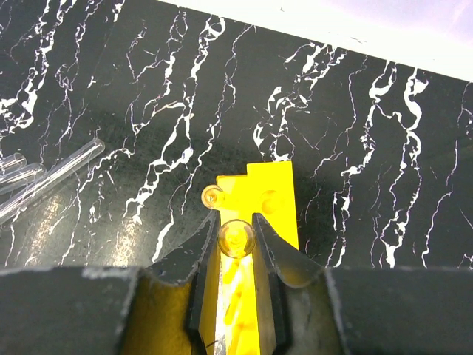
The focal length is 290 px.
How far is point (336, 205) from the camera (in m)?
0.329
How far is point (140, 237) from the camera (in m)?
0.339
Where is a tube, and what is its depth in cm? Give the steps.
Position in the image: (18, 177)
Opposite edges: (17, 168), (24, 185)
Apparent size = sqrt((24 - 17)^2 + (185 - 168)^2) = 18 px
Actual size ≈ 2.2 cm
Depth = focal length * actual size / apparent size = 290 * 2.2 / 18 = 35.4 cm
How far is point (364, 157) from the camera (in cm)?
33.4
